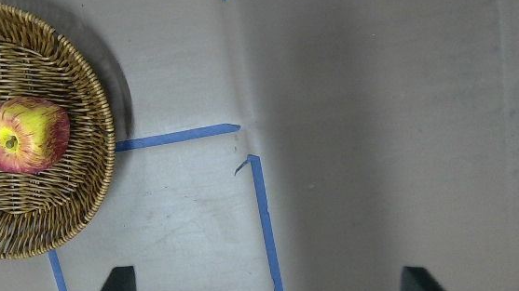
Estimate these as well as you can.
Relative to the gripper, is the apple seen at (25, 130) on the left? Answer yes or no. Yes
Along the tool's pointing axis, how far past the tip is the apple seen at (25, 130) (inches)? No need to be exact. Approx. 8 in
